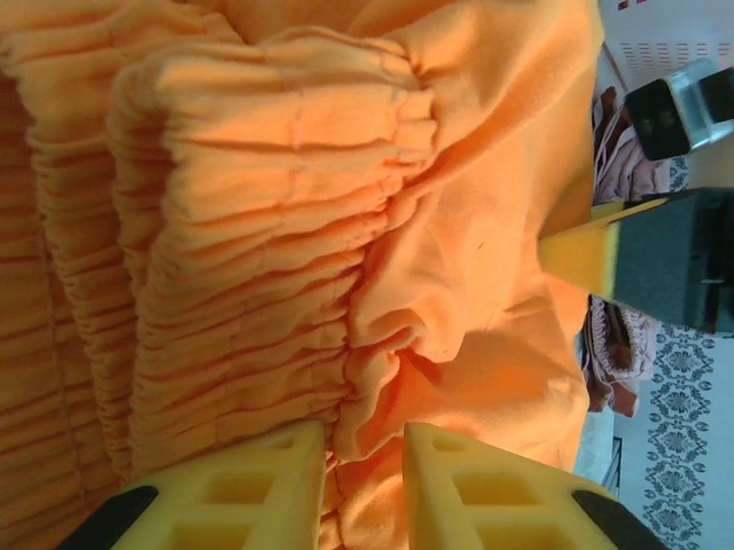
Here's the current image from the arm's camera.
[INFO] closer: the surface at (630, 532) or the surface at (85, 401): The surface at (630, 532).
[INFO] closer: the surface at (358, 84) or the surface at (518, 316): The surface at (358, 84).
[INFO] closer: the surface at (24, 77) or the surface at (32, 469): The surface at (24, 77).
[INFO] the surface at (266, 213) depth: 7.8 cm.
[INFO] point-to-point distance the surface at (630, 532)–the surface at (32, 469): 10.4 cm.
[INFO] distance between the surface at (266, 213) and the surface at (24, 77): 4.1 cm.
